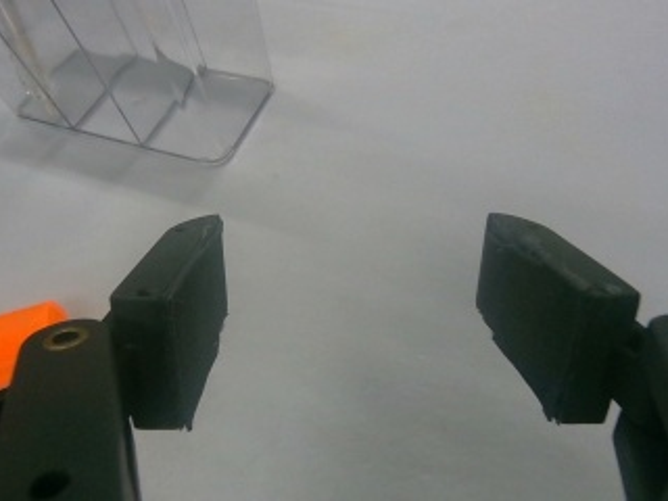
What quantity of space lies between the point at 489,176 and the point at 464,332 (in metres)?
0.070

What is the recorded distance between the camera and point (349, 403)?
145mm

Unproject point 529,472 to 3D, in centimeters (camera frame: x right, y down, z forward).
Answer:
(5.6, 6.4, 13.2)

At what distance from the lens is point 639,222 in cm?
17.3

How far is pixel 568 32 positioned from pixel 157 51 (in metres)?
0.202

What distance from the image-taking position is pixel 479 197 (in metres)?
0.183

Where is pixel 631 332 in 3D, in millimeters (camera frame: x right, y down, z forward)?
(45, 13, 70)

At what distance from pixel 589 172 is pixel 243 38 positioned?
15.3cm

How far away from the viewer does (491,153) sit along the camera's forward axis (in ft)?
0.639

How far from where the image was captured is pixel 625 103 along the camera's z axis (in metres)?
0.205

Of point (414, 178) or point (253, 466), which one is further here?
point (414, 178)

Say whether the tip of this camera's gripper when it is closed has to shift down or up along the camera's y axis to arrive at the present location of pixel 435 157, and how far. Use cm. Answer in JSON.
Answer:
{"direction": "up", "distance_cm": 4.6}

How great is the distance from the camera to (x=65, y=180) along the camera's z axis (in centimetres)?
20.4

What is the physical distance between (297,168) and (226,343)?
8.2cm

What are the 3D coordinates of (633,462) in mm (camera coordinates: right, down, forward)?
(42, 30, 65)

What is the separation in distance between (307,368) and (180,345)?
0.274 ft

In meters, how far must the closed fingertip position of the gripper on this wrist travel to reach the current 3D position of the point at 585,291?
0.054

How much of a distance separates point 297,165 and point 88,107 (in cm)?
9.7

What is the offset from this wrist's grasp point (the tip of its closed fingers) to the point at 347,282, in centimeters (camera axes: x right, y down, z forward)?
(-0.1, 0.5, 5.5)

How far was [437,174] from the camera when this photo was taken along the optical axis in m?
0.191

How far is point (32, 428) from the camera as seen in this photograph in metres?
0.052

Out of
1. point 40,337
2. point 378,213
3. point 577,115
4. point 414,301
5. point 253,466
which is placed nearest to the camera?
point 40,337

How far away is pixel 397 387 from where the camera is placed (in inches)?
5.77

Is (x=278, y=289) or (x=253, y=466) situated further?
(x=278, y=289)

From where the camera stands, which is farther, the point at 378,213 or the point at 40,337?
the point at 378,213

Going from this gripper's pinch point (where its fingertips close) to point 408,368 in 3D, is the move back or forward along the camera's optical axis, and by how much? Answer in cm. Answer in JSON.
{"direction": "forward", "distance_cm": 3.7}

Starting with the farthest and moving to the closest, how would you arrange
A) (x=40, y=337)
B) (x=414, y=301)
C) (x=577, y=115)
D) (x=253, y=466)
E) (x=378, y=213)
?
(x=577, y=115)
(x=378, y=213)
(x=414, y=301)
(x=253, y=466)
(x=40, y=337)
